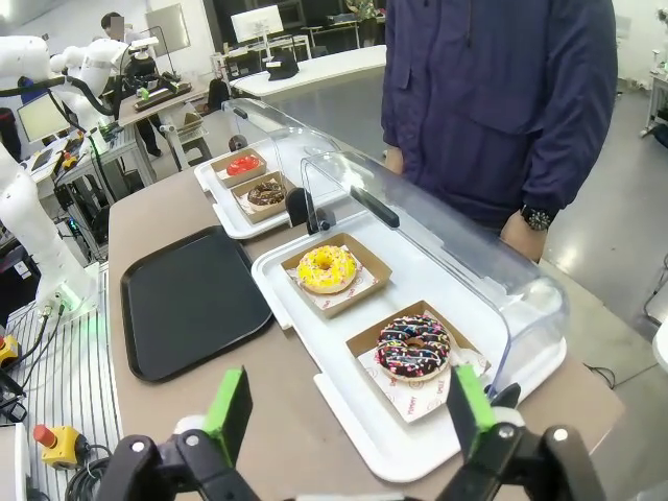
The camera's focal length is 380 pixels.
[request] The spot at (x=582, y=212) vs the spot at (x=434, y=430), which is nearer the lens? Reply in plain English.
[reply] The spot at (x=434, y=430) is in front.
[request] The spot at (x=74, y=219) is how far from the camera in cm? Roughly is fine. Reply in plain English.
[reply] That's 207 cm.
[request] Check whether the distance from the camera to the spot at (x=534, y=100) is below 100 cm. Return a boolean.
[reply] true
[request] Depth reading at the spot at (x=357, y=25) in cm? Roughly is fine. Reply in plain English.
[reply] 444 cm from the camera.
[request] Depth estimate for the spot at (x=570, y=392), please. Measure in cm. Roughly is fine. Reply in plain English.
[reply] I'd say 39 cm.
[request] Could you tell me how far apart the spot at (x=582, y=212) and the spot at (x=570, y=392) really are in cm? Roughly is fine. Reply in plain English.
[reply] 187 cm or so.
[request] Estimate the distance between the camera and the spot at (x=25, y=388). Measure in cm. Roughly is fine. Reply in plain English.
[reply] It's roughly 70 cm from the lens.
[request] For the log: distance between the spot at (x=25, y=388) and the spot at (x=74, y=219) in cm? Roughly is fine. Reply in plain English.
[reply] Best guess: 175 cm.
